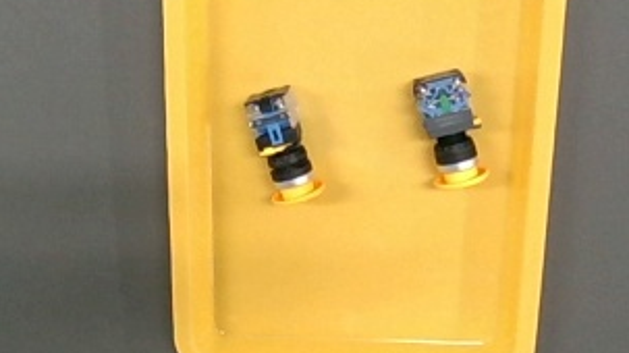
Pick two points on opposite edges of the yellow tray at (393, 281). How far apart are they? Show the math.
Real span ≈ 26.5 cm
Edge pixels: (169, 150), (551, 162)
Apparent span = √((551 − 169)² + (162 − 150)²) = 382 px
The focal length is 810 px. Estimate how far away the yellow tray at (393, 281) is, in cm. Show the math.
Depth = focal length × real span ÷ apparent span = 810 × 26.5 ÷ 382 = 56.2 cm
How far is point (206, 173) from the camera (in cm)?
58.3
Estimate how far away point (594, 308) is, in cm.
60.7
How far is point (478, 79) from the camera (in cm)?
56.7
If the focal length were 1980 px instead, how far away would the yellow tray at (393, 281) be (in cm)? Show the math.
Depth = focal length × real span ÷ apparent span = 1980 × 26.5 ÷ 382 = 137.4 cm
